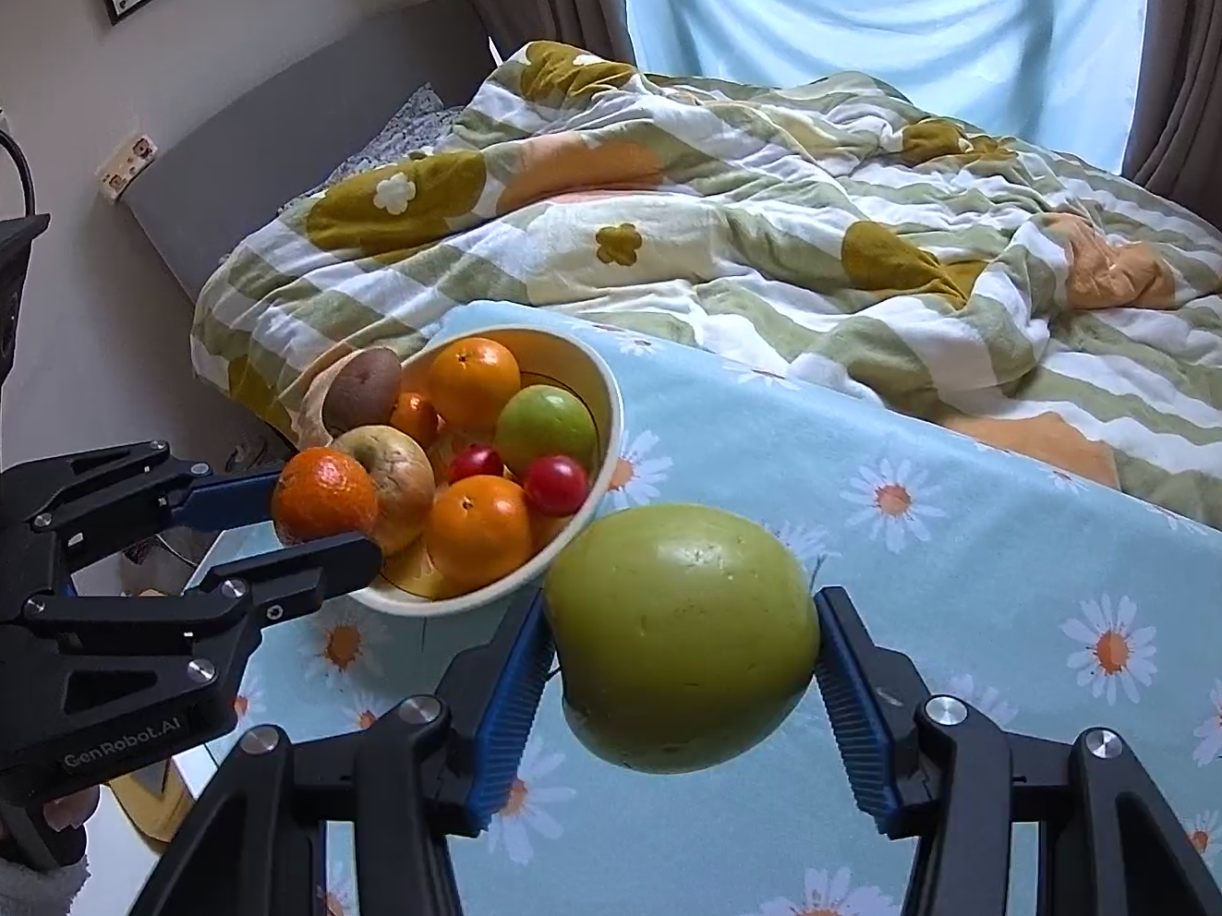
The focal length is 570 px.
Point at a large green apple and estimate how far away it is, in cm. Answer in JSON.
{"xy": [682, 640], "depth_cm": 8.8}
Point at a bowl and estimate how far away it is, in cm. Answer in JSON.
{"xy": [598, 372], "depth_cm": 31.4}
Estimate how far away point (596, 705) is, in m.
0.092
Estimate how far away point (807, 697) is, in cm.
22.9
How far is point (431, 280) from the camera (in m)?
0.748
